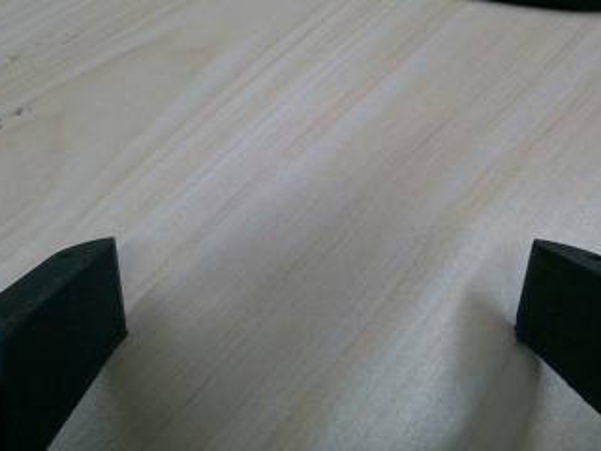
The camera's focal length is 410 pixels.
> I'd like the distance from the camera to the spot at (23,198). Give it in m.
0.111 meters.
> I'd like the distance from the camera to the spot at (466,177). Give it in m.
0.120 meters.
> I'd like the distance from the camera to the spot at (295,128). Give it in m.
0.125 meters.
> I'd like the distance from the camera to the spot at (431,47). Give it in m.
0.144 meters.
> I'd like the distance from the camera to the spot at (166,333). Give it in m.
0.096 meters.
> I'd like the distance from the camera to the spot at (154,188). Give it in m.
0.114 meters.
